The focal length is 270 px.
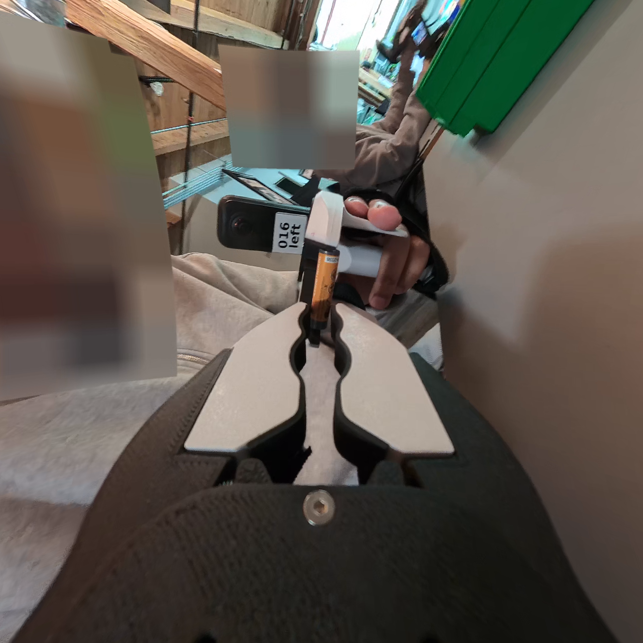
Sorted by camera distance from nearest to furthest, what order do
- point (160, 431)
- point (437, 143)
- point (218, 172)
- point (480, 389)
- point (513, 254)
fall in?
point (160, 431) → point (480, 389) → point (513, 254) → point (437, 143) → point (218, 172)

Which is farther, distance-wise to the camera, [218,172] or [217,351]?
[218,172]

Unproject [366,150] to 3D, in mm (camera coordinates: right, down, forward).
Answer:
(159, -602, 952)

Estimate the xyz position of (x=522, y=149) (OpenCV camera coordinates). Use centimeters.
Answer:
(18.0, -15.3, 24.1)

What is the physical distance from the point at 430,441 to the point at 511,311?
0.13 metres

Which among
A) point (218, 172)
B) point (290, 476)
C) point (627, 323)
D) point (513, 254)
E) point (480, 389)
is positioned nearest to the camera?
point (627, 323)

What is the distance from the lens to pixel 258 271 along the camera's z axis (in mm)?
455

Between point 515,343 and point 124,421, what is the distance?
1.007ft

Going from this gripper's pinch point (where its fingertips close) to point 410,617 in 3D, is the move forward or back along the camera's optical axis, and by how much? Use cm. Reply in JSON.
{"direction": "back", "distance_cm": 10.7}

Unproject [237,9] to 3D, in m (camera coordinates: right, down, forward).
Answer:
(-1.143, -4.227, 3.660)

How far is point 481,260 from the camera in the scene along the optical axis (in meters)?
0.21

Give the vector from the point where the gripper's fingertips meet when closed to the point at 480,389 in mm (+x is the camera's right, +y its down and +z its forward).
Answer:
(90, 45, 6)

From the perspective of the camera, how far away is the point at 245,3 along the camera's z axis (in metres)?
3.74

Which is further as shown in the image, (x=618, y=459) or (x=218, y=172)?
(x=218, y=172)

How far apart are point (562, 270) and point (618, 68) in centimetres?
16.0

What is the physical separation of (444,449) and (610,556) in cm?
6.6

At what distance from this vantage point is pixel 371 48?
480.1cm

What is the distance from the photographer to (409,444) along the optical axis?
66 mm

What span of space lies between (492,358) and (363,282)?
0.11 meters

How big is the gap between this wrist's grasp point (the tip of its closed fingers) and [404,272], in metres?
0.10

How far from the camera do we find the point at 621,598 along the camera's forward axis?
72mm

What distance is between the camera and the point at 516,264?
0.18m

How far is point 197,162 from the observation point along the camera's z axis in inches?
176.83

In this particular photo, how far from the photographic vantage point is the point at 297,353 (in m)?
0.10

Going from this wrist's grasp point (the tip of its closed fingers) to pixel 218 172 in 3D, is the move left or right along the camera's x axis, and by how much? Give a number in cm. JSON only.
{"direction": "left", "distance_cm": 167.1}

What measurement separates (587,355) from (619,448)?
0.04 meters

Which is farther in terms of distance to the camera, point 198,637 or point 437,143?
point 437,143
